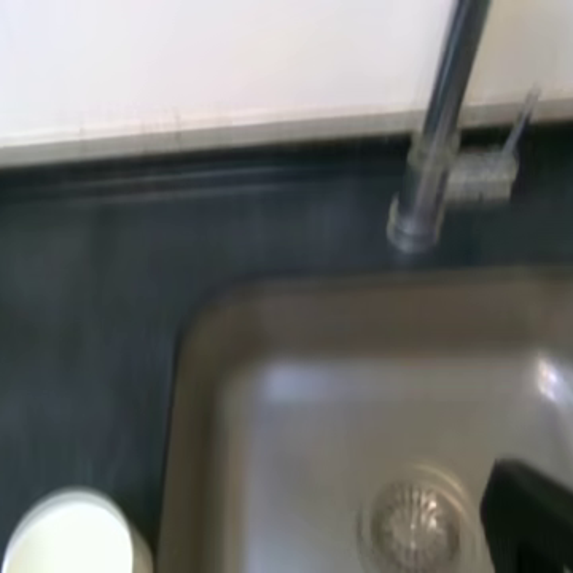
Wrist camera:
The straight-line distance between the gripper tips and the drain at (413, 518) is 32.1 cm.
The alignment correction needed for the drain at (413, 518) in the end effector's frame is 12.5 cm to the right and 23.6 cm down.
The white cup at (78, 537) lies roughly 21.7 cm from the fingertips.
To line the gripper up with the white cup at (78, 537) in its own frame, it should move 8.2 cm to the left and 16.8 cm down.
